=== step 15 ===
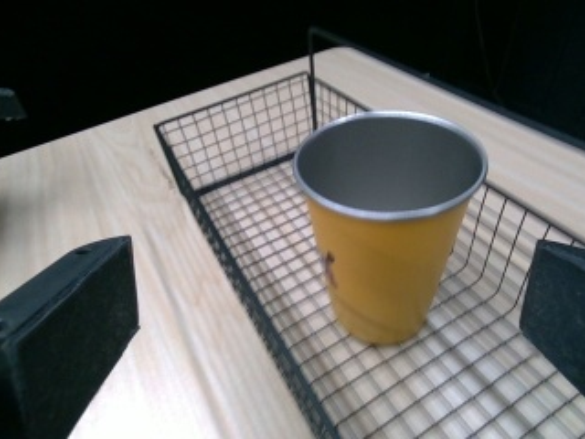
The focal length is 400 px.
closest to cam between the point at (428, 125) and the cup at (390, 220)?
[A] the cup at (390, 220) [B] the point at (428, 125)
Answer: A
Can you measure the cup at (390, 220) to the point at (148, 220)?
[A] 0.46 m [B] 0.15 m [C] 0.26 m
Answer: C
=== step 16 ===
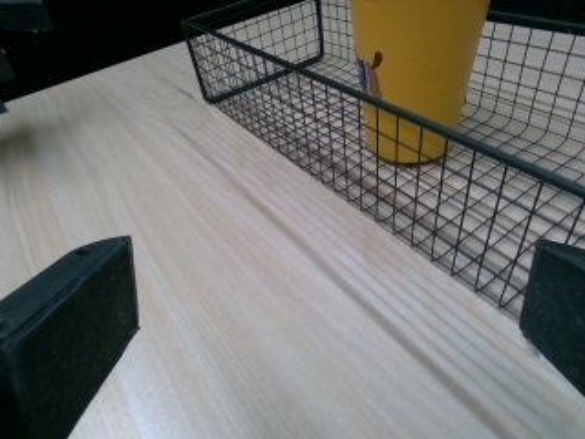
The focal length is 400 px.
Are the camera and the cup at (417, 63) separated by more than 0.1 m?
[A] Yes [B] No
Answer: A
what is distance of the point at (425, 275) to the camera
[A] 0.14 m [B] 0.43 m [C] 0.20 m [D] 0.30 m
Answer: C
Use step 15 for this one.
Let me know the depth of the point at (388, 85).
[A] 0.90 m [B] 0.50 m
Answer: B
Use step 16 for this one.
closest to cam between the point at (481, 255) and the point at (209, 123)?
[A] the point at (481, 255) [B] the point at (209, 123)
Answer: A
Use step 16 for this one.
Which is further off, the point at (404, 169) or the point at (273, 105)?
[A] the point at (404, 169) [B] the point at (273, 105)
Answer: B
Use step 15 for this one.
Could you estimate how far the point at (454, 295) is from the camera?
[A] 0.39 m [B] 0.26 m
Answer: B
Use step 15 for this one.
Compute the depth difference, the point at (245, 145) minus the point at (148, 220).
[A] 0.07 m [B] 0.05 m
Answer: A
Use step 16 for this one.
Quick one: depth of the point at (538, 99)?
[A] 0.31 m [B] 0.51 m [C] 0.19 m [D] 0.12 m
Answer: A
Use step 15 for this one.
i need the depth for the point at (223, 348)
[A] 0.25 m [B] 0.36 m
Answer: A
